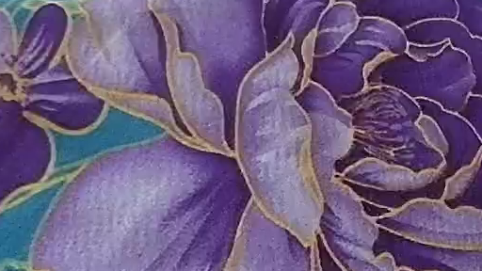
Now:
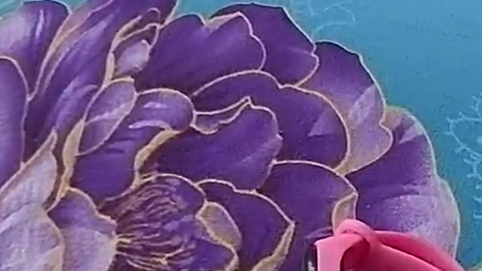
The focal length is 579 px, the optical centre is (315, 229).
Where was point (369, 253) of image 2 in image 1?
out of view
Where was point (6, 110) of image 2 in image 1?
[245, 7]
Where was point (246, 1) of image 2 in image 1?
out of view
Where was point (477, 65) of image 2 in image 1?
out of view
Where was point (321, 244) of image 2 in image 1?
out of view
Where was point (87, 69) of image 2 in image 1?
out of view
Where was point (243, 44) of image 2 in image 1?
out of view
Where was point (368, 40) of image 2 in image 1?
out of view
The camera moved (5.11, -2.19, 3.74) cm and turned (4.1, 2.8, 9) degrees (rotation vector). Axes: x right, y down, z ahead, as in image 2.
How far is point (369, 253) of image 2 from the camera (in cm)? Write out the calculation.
Same point in image 1: out of view, so can't triangulate
Estimated depth ≈ 14.5 cm
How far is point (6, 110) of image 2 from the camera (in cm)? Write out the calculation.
Same point in image 1: (245, 7)
Lens distortion: too large to triangulate
Estimated depth ≈ 15.9 cm
